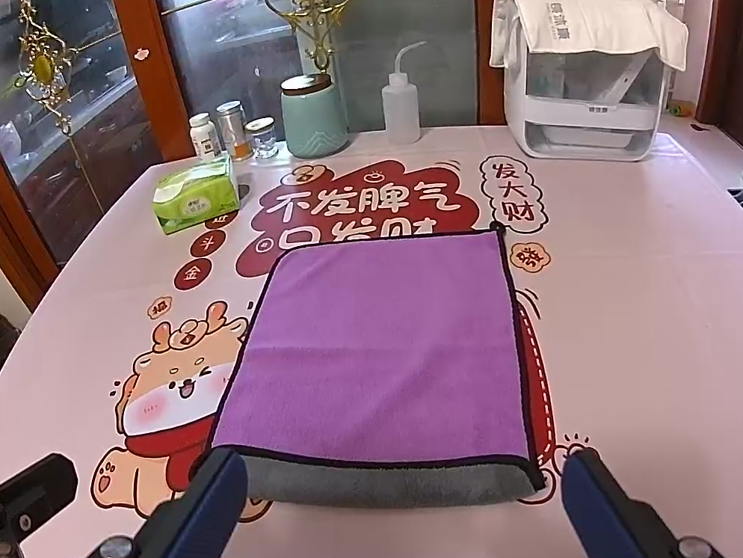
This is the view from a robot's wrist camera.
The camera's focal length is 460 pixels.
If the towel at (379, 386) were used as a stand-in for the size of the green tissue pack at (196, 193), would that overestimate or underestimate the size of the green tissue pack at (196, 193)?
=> overestimate
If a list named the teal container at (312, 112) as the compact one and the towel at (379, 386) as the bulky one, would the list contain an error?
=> no
